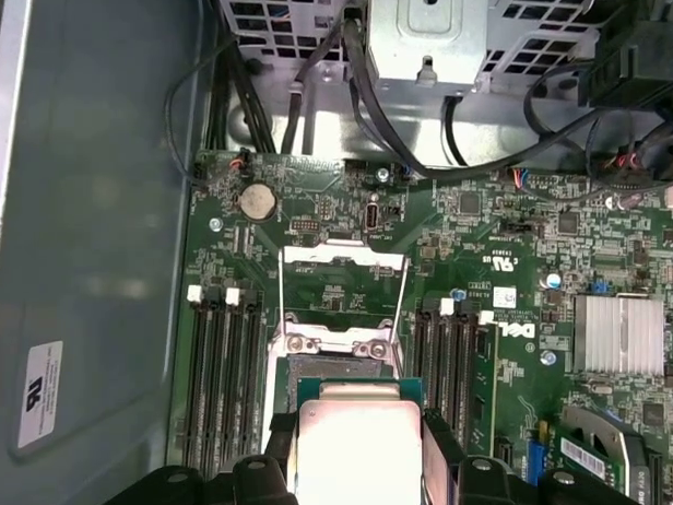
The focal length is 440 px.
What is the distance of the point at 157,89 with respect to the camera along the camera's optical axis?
20.4cm

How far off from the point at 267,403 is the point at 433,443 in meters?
0.131

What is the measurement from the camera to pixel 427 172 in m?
0.236

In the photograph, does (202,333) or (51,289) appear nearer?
(51,289)

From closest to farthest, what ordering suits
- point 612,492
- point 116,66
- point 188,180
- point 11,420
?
point 612,492 < point 11,420 < point 116,66 < point 188,180

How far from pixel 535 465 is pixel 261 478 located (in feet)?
0.640

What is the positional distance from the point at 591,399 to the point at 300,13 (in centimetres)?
26.3

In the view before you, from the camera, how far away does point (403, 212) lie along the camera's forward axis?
9.94 inches

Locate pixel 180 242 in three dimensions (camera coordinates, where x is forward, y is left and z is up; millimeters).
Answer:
(245, 88, 6)

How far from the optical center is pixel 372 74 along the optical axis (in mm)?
183

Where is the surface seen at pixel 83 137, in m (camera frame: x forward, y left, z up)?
(0.141, 0.083, 0.038)

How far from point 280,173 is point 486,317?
140 millimetres

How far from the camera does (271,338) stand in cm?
24.4

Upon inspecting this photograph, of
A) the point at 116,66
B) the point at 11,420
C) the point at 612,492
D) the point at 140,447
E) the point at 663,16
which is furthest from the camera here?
the point at 140,447

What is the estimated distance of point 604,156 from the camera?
10.26 inches

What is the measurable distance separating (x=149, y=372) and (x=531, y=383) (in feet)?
0.678

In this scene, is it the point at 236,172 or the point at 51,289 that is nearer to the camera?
the point at 51,289

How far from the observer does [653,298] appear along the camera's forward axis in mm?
249

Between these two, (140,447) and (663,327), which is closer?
(140,447)

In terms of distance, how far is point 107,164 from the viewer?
161 millimetres

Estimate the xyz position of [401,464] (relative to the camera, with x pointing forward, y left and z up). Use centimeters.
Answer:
(14.6, -2.2, -7.2)

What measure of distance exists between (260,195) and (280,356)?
92 mm

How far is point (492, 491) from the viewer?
94mm
